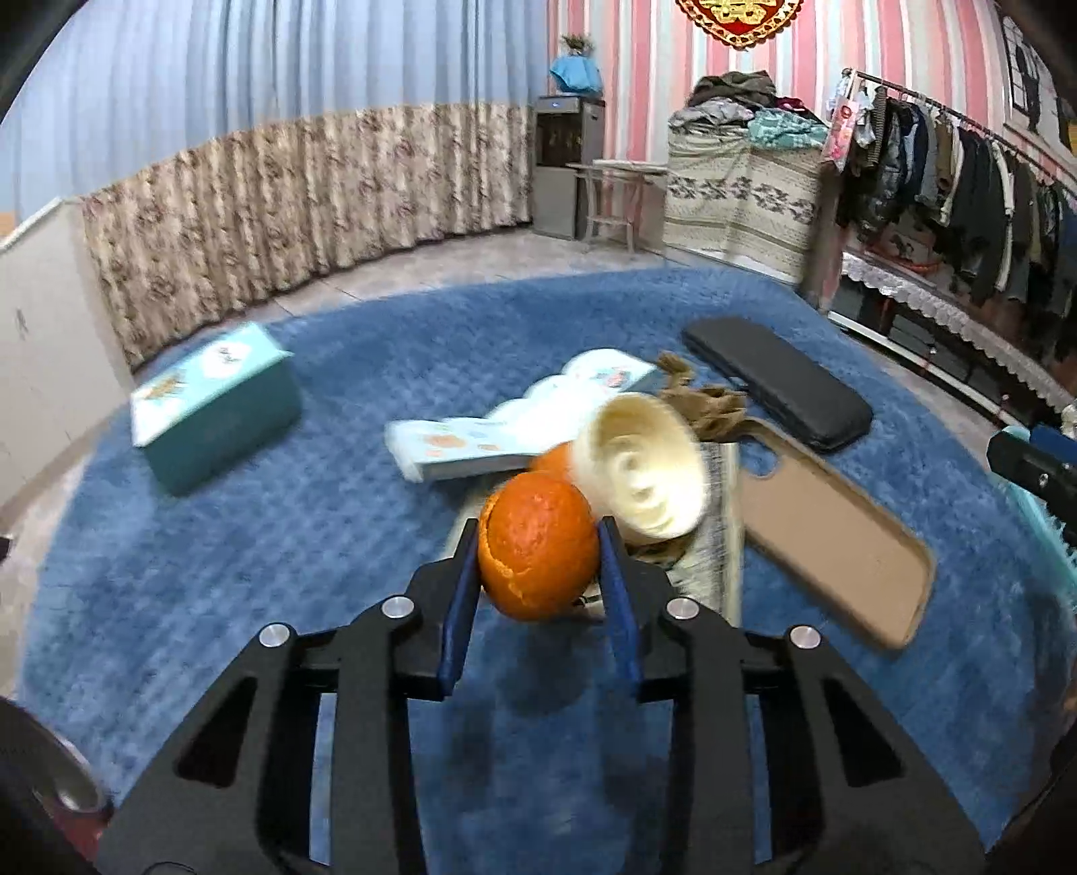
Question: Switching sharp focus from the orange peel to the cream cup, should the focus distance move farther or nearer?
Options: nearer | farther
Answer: farther

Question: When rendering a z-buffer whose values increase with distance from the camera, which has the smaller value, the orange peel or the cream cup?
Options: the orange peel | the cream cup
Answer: the orange peel

